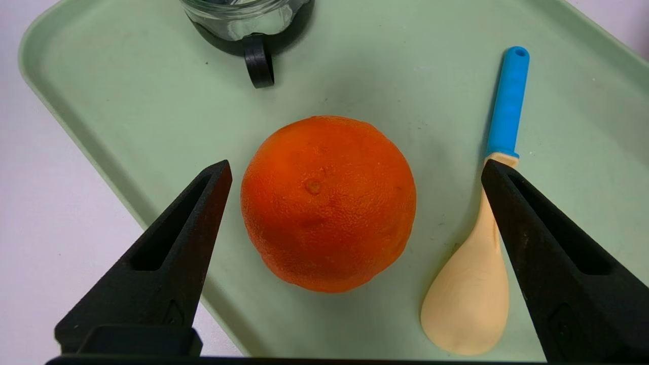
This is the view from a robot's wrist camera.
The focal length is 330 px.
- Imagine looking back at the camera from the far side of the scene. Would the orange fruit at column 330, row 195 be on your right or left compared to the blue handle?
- Right.
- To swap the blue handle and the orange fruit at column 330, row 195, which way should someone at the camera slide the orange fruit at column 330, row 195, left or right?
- Right.
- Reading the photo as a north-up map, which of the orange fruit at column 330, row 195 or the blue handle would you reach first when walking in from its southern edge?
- The orange fruit.
